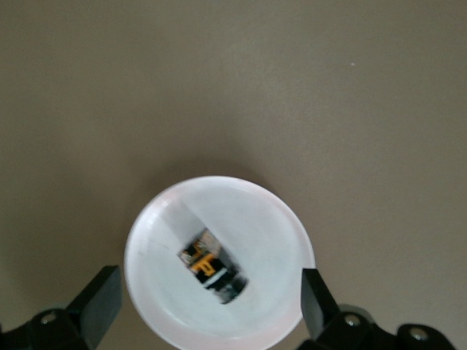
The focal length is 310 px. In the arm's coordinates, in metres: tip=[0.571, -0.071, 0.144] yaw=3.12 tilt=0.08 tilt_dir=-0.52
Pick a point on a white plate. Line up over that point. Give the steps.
White plate: pixel (254, 225)
Spot straight below the gripper: (231, 212)
Error right in the picture ≈ 0.022 m
Error up in the picture ≈ -0.013 m
Picture right, in the arm's axes = (cos(yaw), sin(yaw)) = (cos(3.12), sin(3.12)) = (-1.000, 0.022)
Picture up, in the arm's axes = (-sin(yaw), cos(yaw)) = (-0.022, -1.000)
Move = error right × picture right + error up × picture up = 0.022 × (-1.000, 0.022) + (-0.013) × (-0.022, -1.000) = (-0.022, 0.013) m
Target = tip + move = (0.571, -0.071) + (-0.022, 0.013) = (0.549, -0.058) m
Length of the move = √((-0.022)² + 0.013²) = 0.026 m
Lined up already (within 0.02 m)? 0.026 ≥ 0.02, so no
